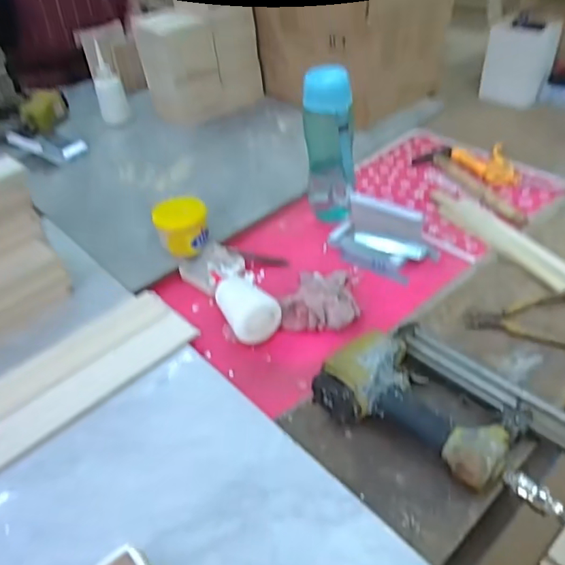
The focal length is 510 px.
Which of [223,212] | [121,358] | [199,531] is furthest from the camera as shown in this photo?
[223,212]

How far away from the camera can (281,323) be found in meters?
0.676

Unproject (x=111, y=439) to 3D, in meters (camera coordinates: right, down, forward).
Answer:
(-0.185, 0.169, 0.550)

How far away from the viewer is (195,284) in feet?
2.501

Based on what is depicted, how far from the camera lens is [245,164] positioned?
986 mm

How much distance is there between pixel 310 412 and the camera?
1.923ft

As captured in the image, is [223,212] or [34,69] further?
[34,69]

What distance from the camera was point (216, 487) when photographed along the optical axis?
505 mm

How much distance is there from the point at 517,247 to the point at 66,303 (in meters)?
0.662

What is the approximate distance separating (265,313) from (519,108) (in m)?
0.811

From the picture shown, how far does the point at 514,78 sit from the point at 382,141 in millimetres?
336

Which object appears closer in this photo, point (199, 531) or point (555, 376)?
point (199, 531)

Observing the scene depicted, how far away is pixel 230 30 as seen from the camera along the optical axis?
1075 millimetres

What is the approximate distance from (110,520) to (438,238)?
1.921ft

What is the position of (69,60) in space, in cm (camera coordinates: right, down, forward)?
(-57.9, -60.5, 138.6)

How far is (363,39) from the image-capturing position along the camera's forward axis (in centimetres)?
93.2

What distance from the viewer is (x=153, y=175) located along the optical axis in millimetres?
975

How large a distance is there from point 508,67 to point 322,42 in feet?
1.332

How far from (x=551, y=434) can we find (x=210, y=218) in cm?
57.5

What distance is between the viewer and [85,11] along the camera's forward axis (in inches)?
52.45

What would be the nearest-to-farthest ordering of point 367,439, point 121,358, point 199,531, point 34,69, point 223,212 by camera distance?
point 199,531, point 367,439, point 121,358, point 223,212, point 34,69

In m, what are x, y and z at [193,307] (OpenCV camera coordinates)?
(-0.127, 0.036, 0.730)
